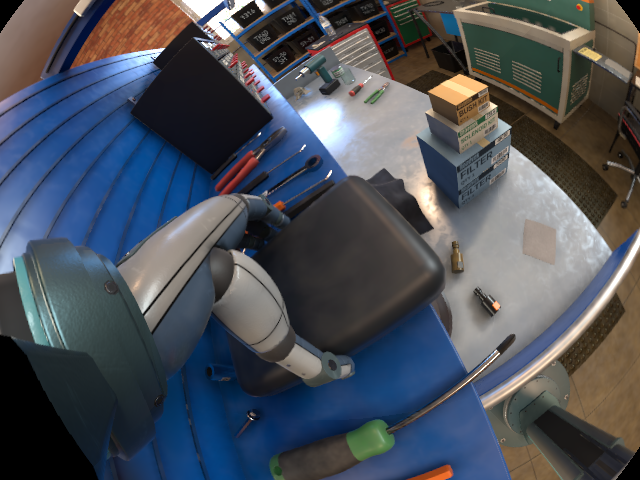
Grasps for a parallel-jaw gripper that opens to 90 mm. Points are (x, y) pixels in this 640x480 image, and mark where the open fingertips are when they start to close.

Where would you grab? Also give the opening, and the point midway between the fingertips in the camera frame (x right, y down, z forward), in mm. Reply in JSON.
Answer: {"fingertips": [[477, 309], [493, 293]], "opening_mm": 49, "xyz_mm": [344, 128, 380]}

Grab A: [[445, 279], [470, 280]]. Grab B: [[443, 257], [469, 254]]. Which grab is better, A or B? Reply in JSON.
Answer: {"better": "B", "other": "misses"}

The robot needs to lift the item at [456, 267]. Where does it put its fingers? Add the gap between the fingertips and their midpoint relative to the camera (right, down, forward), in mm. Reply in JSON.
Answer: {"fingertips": [[446, 259], [467, 256]], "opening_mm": 51, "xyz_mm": [307, 41, 453]}

